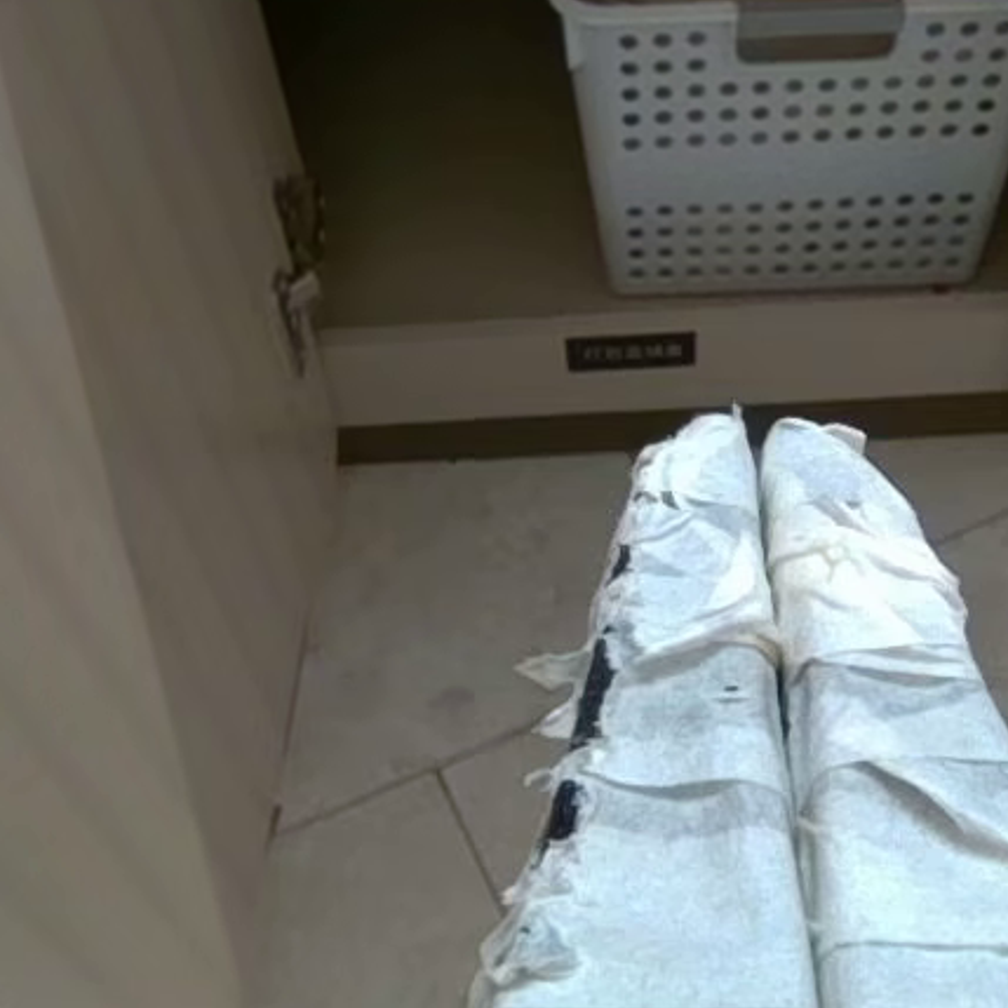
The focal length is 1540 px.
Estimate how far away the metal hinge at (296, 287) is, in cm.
80.2
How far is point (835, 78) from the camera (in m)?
0.76
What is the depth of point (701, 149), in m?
0.80
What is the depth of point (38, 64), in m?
0.49
